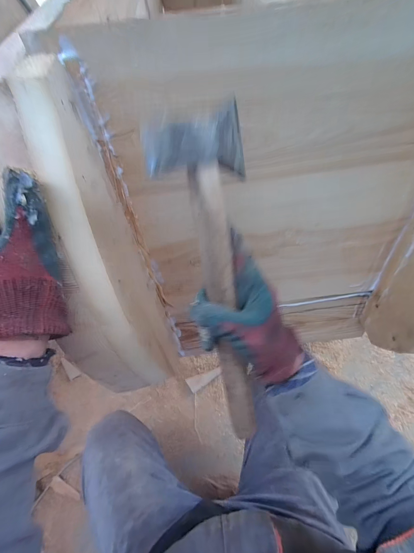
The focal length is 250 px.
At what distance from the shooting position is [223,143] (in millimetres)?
224

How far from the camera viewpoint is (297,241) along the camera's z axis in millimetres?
375

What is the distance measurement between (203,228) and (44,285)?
0.15m

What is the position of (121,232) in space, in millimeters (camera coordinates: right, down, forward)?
(-105, -54, 303)

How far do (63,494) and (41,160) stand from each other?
1.00 metres

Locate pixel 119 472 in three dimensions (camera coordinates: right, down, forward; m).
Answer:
(-0.185, 0.415, 0.528)

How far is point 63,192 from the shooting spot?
22.2 cm

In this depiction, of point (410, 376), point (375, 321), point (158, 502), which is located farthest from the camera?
point (410, 376)

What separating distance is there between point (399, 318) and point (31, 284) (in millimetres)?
495

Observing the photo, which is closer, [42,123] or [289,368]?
[42,123]

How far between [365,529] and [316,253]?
1.106 ft

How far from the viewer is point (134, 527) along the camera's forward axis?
0.48m

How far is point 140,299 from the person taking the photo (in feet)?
1.09

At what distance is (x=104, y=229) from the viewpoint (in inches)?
10.37

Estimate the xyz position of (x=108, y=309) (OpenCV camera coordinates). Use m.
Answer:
(-0.108, 0.036, 0.273)

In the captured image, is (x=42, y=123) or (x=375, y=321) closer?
(x=42, y=123)

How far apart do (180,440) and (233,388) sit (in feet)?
2.13

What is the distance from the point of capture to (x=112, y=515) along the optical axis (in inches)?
19.29

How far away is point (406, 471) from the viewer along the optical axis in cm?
27.8

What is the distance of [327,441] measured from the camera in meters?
0.29

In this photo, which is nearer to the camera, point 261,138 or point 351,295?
point 261,138

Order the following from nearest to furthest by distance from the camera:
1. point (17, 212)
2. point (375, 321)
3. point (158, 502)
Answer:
point (17, 212), point (375, 321), point (158, 502)

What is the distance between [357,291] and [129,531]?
625 mm
